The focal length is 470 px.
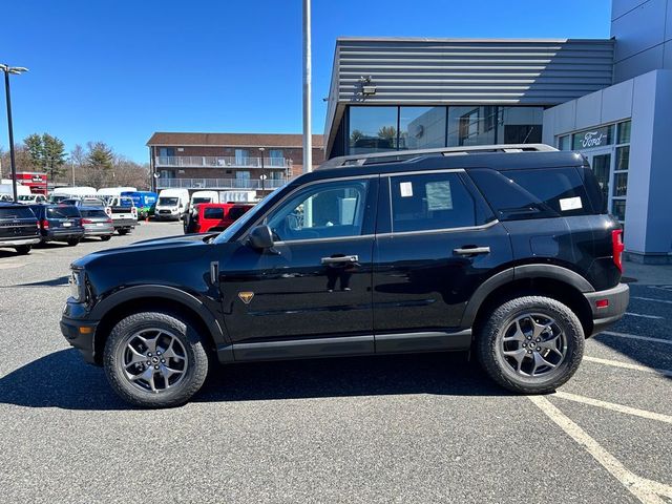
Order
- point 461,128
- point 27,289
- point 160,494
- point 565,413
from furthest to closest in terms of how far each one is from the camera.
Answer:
1. point 461,128
2. point 27,289
3. point 565,413
4. point 160,494

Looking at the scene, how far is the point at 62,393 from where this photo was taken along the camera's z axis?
4.05 m

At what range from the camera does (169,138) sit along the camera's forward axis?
6194 cm

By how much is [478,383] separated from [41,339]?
4942mm

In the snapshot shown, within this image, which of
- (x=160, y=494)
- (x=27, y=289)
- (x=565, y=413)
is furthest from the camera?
(x=27, y=289)

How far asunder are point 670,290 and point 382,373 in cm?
601

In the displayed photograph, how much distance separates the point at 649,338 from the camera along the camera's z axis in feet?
17.3

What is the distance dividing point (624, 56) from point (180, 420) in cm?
1395

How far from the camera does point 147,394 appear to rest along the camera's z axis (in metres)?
3.73

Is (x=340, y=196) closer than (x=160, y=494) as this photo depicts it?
No

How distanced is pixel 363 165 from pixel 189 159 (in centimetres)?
5949

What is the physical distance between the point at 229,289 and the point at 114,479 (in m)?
1.44

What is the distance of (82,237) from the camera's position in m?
18.8

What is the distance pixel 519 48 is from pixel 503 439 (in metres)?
12.0

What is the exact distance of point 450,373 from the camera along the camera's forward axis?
440 centimetres

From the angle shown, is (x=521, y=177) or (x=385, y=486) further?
(x=521, y=177)

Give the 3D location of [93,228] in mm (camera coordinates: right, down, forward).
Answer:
(-9676, -945, 18953)

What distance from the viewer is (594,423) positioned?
3.38 m

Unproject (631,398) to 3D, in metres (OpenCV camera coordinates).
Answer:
(2.35, 1.16, 3.77)

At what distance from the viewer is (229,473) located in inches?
112

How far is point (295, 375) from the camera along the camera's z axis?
4.42 meters

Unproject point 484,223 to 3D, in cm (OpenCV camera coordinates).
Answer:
(119, -23, 381)

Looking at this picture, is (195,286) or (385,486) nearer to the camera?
(385,486)
